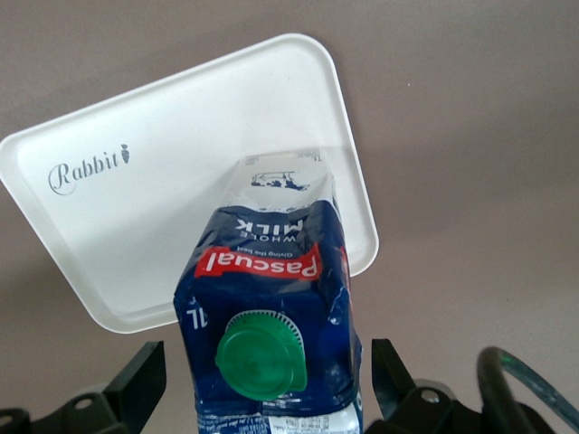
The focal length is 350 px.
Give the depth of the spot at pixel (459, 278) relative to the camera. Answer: approximately 13.9 in
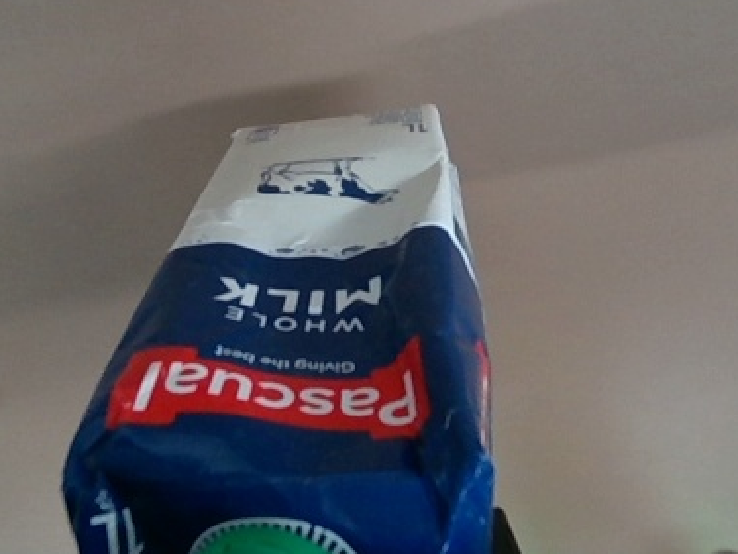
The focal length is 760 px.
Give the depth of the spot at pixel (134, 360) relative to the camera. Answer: approximately 5.3 in
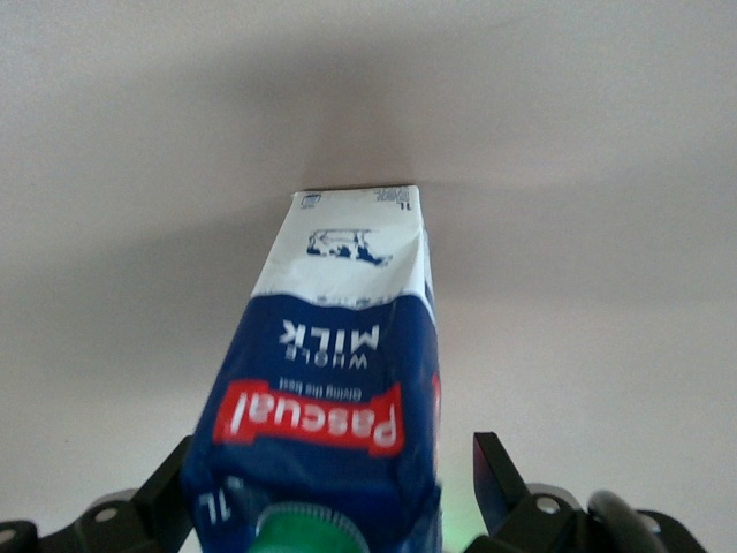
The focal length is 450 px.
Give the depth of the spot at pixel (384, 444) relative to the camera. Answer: approximately 4.6 in
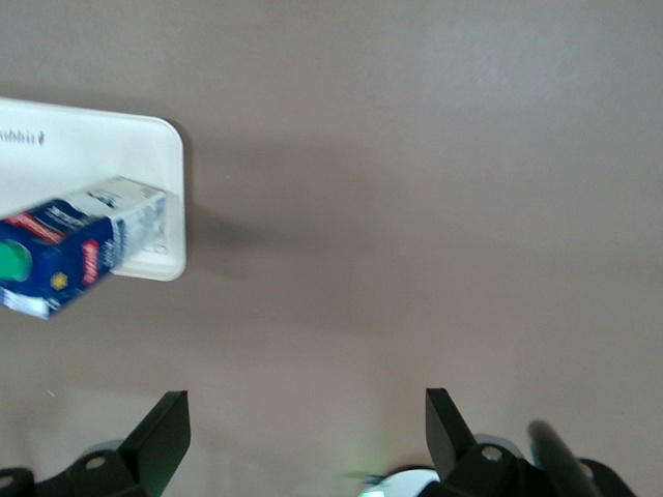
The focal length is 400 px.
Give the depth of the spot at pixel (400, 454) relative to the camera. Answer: approximately 25.6 in
